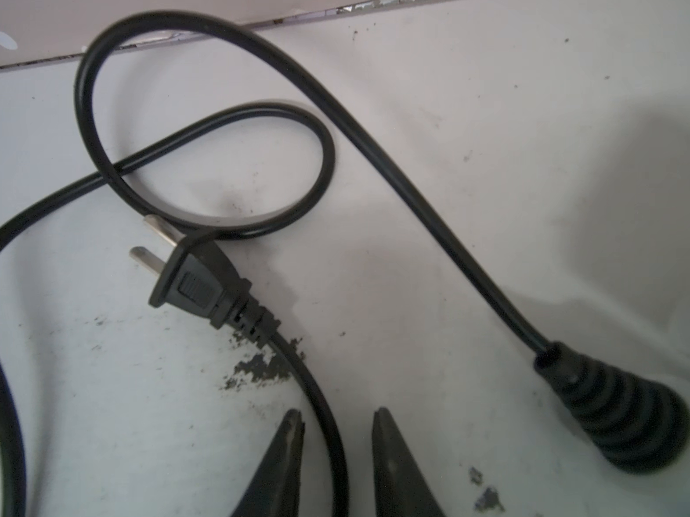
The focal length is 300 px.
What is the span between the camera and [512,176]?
0.391 ft

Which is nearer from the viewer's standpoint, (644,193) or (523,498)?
(523,498)

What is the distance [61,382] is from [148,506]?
0.05 m

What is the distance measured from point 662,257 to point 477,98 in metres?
0.09

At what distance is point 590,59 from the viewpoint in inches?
5.19

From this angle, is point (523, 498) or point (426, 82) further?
point (426, 82)

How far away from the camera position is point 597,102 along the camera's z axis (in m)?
0.13

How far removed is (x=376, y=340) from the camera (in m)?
0.10

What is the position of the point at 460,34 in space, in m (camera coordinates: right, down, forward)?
(0.052, -0.095, 0.135)

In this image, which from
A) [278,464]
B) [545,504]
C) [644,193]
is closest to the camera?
[278,464]

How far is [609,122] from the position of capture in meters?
0.12

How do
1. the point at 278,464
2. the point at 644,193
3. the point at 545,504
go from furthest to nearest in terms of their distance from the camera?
the point at 644,193, the point at 545,504, the point at 278,464

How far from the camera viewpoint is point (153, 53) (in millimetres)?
135

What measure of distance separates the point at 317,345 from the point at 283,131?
0.08 metres

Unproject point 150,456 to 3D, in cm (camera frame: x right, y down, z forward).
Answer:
(-6.5, 6.1, 9.7)

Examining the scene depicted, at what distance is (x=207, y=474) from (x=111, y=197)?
10.5 cm

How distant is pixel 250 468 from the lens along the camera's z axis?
0.316 feet

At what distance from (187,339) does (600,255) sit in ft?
0.50

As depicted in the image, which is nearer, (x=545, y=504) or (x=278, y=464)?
(x=278, y=464)

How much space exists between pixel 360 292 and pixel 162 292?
0.07m

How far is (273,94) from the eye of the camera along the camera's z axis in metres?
0.13

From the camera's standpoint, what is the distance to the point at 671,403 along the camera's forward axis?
0.253 ft

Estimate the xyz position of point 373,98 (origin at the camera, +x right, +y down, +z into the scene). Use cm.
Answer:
(1.2, -6.4, 12.8)
